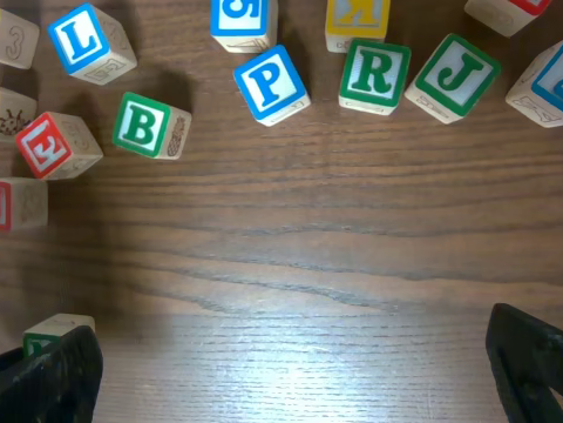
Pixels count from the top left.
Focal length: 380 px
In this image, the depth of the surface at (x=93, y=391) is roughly 9.2 centimeters.
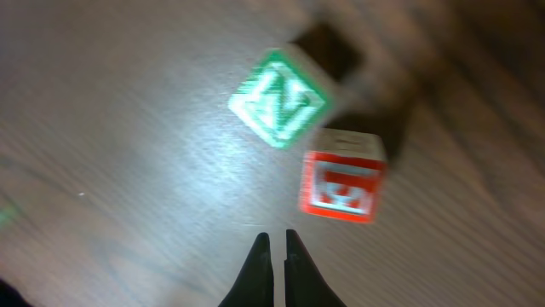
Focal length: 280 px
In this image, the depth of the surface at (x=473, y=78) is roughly 11.1 centimeters.
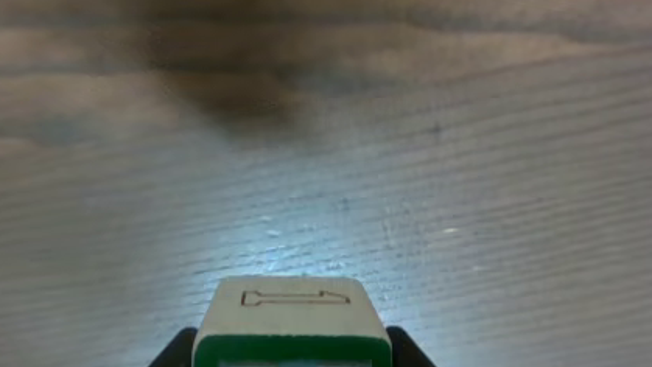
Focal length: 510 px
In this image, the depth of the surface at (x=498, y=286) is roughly 18.9 centimeters.
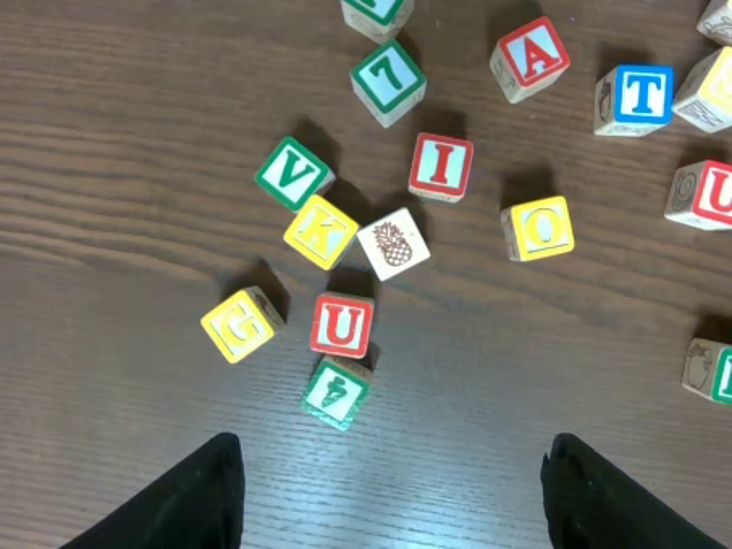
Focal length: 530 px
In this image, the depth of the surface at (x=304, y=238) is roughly 28.0 centimeters.
